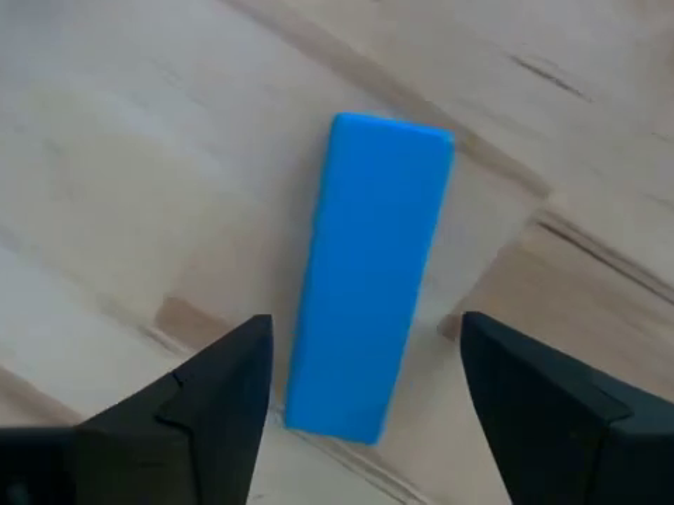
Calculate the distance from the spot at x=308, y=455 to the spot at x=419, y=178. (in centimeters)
8.9
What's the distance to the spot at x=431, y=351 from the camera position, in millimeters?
119
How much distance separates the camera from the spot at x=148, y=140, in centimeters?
11.3
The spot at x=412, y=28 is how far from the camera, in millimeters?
97
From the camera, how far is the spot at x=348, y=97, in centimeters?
10.3
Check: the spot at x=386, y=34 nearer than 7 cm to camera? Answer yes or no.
no
